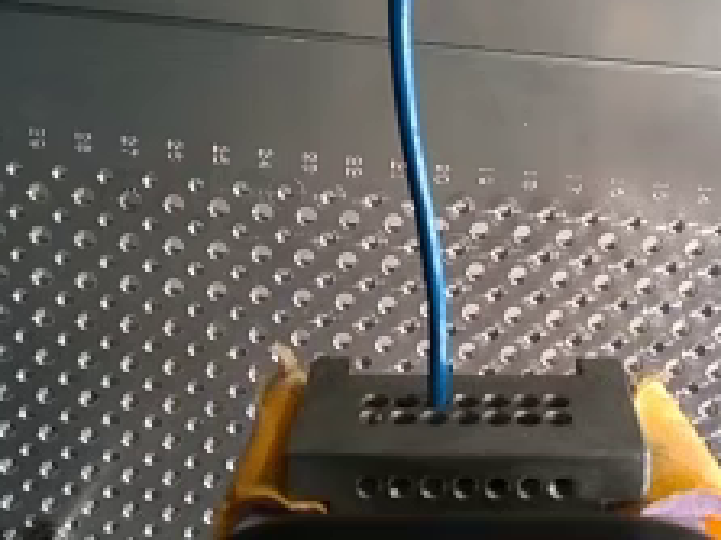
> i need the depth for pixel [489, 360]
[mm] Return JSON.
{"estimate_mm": 462}
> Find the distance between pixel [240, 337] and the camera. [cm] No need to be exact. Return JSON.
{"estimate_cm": 47}
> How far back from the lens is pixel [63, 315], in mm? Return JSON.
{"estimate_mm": 473}
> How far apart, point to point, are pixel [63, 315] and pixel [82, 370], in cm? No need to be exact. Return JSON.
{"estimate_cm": 3}
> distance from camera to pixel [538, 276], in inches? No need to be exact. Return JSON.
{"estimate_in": 18}
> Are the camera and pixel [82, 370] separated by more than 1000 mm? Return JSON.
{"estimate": false}
